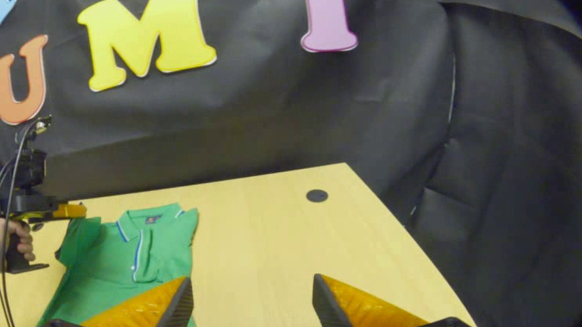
Given 20cm, is the spot at [441, 283] nearer the camera than that? Answer yes or no. -> No
how far away is the shirt seen at [117, 267] from the camera in this shot
Round it. -> That's 35cm.
How much distance separates the camera from the spot at [348, 113]? Round it. -> Depth: 66cm.
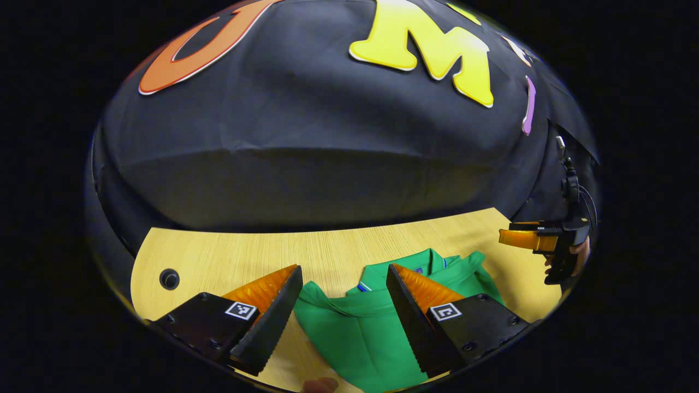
Given 11cm, is the spot at [351, 93] nearer the camera than that? Answer yes or no. -> No
how far away is the pale wood-grain tabletop seen at [338, 253] from the camera in this shot
Round it. -> That's 28cm.
How much distance separates the camera from the spot at [289, 180]? Round it. -> Depth: 25cm.
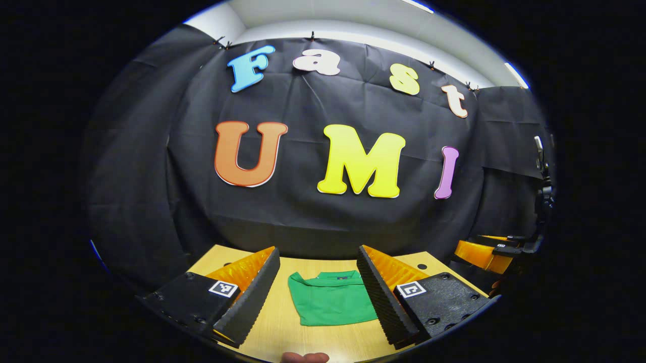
Given 100cm, is the spot at [198, 136] nearer the camera than that? Answer yes or no. -> Yes
how far away is the green cotton shirt seen at [330, 305] from the camera in this shot
Round it. -> That's 35cm.
How much distance separates the camera from the spot at [325, 230]? Round it. -> Depth: 60cm.
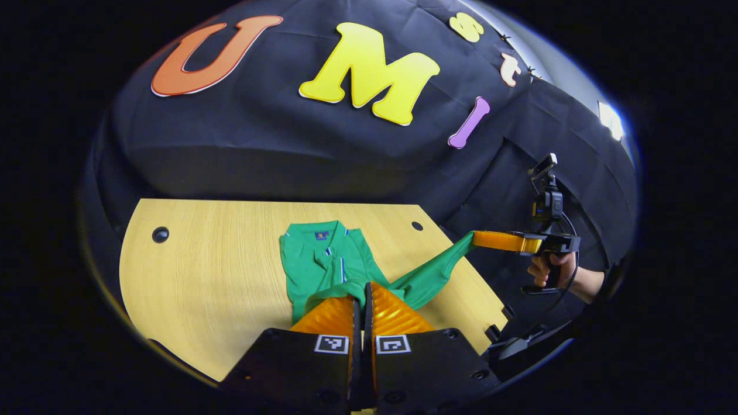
Given 100cm, is the spot at [390, 152] nearer the camera than that? Answer yes or no. -> Yes
how far away is the pale wooden desk seen at [215, 277] from the camera in this shot
Round it. -> That's 25cm.
How much distance separates the camera from the spot at [462, 92]? Round it. -> Depth: 48cm.
